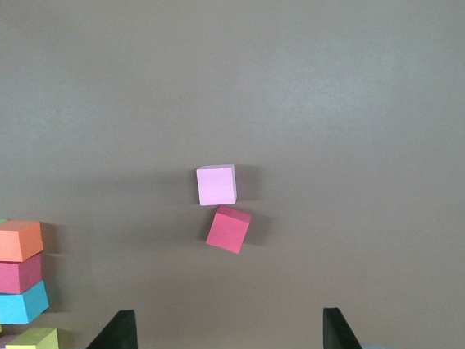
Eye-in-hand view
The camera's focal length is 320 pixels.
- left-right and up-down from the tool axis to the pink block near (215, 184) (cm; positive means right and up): -4.5, 4.1
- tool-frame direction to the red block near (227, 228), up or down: down
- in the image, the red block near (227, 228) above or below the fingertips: above
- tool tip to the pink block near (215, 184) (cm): 37.4
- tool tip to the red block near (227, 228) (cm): 38.5
